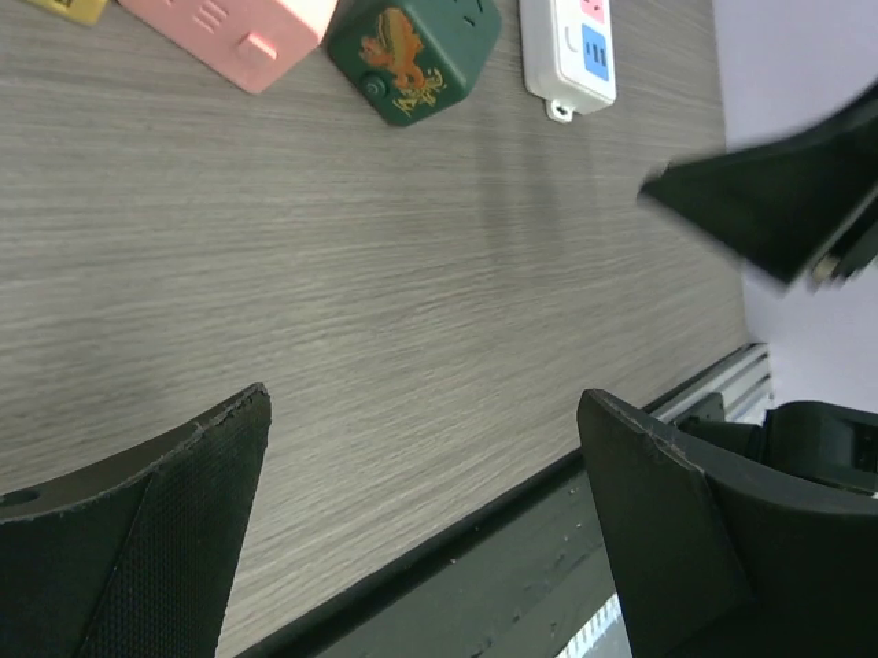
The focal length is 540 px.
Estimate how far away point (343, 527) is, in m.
0.256
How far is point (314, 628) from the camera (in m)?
0.245
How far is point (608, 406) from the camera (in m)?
0.127
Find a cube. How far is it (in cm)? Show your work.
Location: (416, 55)
Edge pixels: (336, 63), (484, 63)
Span in pixels = 484 - 336 = 148 px
Real span ≈ 7.1 cm
Distance from the camera = focal length * real span / span in pixels = 540 * 7.1 / 148 = 25.9 cm
